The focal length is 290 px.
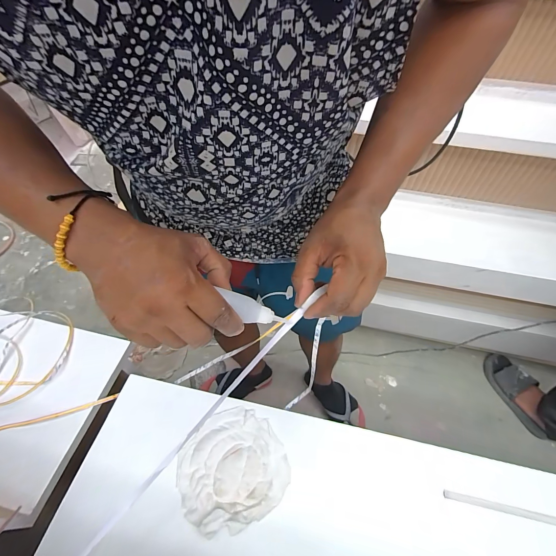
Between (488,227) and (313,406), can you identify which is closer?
(488,227)

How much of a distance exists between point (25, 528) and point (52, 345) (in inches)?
12.88

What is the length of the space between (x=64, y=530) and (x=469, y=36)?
84.9 centimetres

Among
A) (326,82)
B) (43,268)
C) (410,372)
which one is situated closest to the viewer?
(326,82)

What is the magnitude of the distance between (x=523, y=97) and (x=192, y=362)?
1.387 m

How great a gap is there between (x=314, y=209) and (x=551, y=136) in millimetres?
940

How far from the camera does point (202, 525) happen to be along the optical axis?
457 mm

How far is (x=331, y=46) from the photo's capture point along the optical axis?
165 millimetres

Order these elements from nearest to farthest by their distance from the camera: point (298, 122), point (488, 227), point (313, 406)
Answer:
1. point (298, 122)
2. point (488, 227)
3. point (313, 406)

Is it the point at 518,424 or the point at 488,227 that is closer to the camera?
the point at 488,227

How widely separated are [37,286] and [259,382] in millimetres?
1158

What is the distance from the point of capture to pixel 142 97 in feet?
0.645

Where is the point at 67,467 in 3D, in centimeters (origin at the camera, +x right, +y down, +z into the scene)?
(-39.7, 35.7, 54.5)

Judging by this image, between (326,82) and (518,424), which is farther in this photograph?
(518,424)

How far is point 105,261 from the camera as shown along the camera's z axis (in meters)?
0.234

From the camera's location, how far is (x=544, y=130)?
86.5 cm

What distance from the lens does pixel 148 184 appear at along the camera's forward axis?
0.902 feet

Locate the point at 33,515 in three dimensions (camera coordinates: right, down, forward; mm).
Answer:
(-415, 402, 489)

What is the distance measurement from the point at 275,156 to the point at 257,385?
0.911 m

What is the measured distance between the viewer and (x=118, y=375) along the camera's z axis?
0.644 metres

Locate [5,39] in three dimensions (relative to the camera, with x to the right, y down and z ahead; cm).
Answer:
(-15.3, -13.3, 16.1)

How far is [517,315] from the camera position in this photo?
0.947 m

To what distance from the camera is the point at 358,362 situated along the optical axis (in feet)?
3.642
